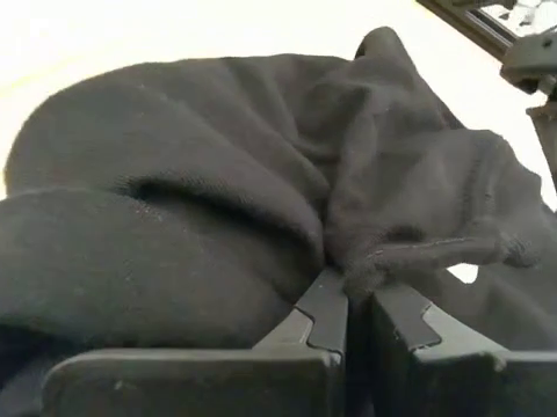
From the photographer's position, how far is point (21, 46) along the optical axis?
0.657 feet

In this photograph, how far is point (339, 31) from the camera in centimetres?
36.4

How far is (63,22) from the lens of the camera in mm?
221

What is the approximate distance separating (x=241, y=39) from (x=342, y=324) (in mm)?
267

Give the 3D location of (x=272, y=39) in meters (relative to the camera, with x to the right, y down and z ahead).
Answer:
(-0.005, -0.136, 0.304)

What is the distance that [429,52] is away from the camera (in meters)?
0.43

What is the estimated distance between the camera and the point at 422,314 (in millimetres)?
68

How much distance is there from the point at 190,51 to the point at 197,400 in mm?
254

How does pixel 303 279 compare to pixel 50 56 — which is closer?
pixel 303 279

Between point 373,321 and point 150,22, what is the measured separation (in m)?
0.25

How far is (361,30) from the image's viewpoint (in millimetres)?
387

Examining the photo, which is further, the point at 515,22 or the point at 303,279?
the point at 515,22

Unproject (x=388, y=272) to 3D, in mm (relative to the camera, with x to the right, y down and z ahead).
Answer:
(27, 16, 91)

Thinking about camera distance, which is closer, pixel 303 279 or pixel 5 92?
pixel 303 279

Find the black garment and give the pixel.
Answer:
(393,265)

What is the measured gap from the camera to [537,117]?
0.23 meters

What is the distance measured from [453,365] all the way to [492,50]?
559 mm

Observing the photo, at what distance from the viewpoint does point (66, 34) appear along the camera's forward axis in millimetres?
217
